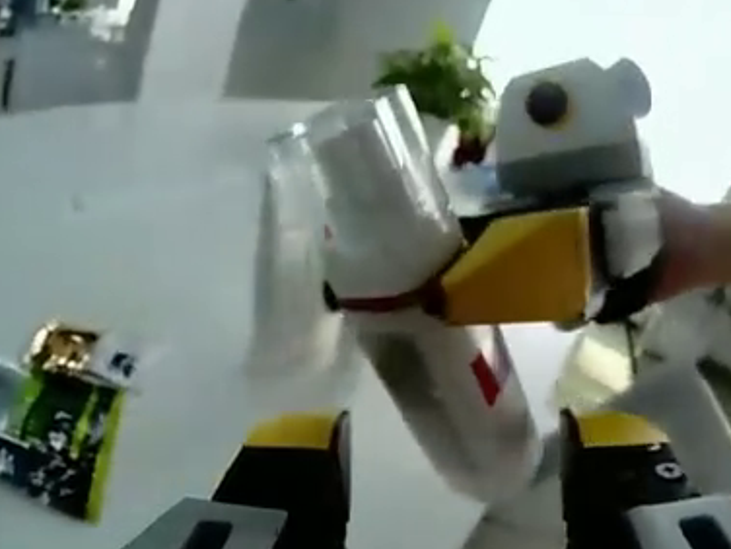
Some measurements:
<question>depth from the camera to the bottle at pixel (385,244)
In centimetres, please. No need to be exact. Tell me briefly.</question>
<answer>That's 8 cm.</answer>
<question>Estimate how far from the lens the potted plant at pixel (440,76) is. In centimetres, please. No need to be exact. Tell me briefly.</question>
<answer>It's roughly 96 cm from the lens.</answer>
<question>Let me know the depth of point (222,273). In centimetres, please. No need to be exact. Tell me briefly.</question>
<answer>Roughly 45 cm.</answer>
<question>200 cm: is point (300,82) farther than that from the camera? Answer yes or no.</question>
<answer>Yes.</answer>
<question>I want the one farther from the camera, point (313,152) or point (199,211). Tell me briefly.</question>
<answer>The more distant is point (199,211).</answer>
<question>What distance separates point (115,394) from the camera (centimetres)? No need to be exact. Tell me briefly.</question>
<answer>Around 28 cm.</answer>
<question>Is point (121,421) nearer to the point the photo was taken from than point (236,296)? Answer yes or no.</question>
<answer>Yes.</answer>
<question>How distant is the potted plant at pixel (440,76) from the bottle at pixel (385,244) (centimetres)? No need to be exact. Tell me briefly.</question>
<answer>About 103 cm.</answer>
